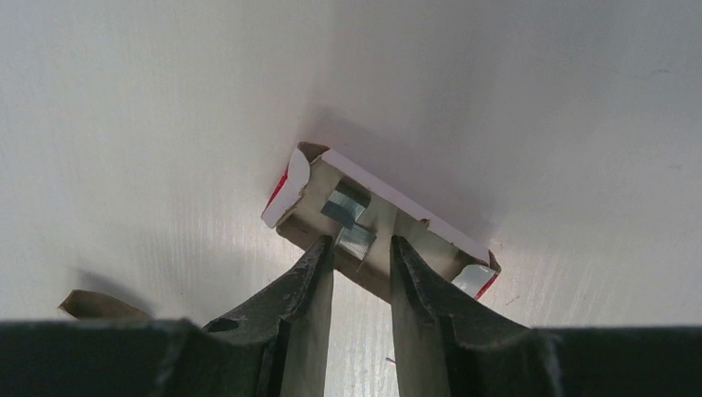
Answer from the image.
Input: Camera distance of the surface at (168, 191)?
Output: 16.5 centimeters
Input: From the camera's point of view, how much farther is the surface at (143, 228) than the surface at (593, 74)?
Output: 5.6 centimeters
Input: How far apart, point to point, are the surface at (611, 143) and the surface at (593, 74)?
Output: 2.3 centimeters
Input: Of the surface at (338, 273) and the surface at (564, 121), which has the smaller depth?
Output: the surface at (564, 121)
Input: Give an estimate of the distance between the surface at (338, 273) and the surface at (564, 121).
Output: 9.8 centimeters
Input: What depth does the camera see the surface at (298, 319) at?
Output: 7.7 centimeters
